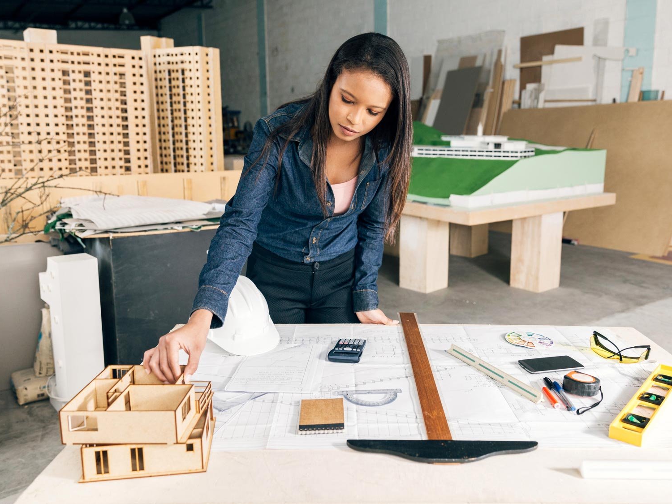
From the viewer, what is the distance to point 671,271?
13.6ft

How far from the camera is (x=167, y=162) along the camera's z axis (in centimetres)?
310

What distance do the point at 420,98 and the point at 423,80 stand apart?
21cm

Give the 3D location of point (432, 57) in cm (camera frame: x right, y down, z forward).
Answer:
(115, -232, 679)

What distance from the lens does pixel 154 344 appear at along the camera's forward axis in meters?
2.34

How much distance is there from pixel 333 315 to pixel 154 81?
196 centimetres

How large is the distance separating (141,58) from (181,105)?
29cm

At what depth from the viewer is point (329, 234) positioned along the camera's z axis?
1.55 metres

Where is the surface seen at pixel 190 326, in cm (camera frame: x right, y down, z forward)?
(-27, 14, 108)

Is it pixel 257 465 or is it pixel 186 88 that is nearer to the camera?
pixel 257 465

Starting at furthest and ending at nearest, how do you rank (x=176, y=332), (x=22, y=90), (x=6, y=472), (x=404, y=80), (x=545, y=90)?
(x=545, y=90), (x=22, y=90), (x=6, y=472), (x=404, y=80), (x=176, y=332)

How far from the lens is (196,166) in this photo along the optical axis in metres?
3.07

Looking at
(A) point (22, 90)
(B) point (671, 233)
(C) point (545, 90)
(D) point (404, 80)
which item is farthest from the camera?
(C) point (545, 90)

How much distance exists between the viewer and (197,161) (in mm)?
3045

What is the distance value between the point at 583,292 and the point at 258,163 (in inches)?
117

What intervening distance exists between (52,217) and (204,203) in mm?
655

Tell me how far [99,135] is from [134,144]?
0.54 feet

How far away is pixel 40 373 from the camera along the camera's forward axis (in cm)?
234

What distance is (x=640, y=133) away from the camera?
480 centimetres

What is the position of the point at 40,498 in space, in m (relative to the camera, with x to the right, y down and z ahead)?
(-0.39, 0.32, 0.77)

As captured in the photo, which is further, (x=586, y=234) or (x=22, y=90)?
(x=586, y=234)

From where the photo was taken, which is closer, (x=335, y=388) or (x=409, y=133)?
(x=335, y=388)

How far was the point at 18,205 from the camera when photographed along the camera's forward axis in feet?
8.46
